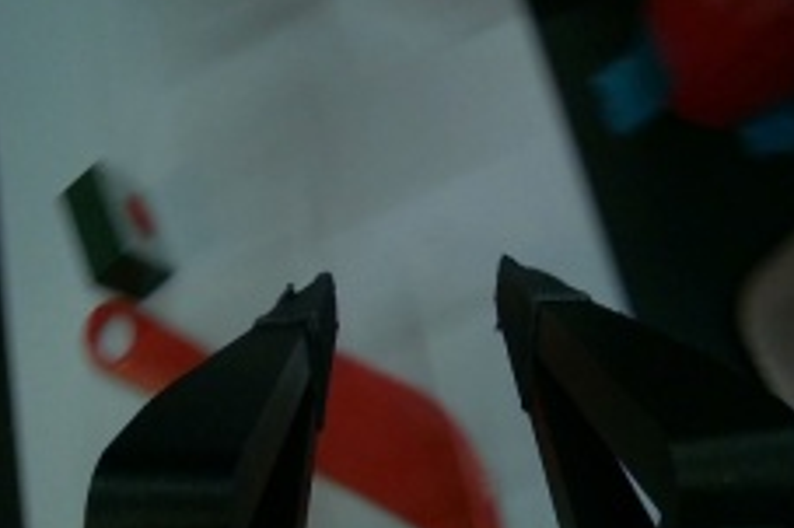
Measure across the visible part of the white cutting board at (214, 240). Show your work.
Actual size ≈ 28.2 cm
Endpoints: (0, 260), (592, 206)
Apparent size = √((592 - 0)² + (260 - 206)²) = 594 px
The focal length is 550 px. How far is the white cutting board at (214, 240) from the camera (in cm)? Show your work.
Distance from the camera = focal length × actual size / apparent size = 550 × 28.2 / 594 = 26.1 cm
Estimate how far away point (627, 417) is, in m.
0.082
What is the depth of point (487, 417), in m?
0.220
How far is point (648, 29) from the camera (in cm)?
23.6
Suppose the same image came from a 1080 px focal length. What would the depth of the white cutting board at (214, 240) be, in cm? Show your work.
Distance from the camera = focal length × actual size / apparent size = 1080 × 28.2 / 594 = 51.3 cm
